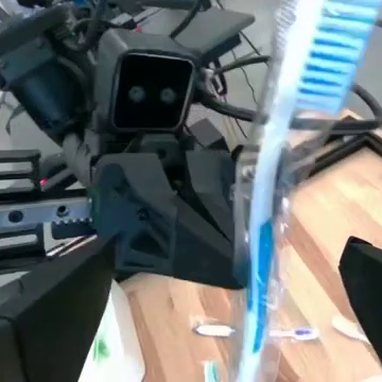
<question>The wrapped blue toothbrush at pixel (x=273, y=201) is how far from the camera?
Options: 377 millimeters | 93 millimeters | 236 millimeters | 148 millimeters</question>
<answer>93 millimeters</answer>
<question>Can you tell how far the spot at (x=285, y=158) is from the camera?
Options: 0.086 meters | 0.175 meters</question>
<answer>0.086 meters</answer>
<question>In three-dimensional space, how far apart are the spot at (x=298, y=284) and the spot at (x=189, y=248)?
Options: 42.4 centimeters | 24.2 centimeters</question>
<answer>42.4 centimeters</answer>
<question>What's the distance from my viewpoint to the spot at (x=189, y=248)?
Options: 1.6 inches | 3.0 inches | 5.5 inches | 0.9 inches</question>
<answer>5.5 inches</answer>
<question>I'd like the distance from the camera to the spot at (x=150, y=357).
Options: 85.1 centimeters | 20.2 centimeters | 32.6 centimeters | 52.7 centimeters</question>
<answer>52.7 centimeters</answer>
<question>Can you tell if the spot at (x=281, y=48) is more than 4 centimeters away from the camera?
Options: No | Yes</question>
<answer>Yes</answer>
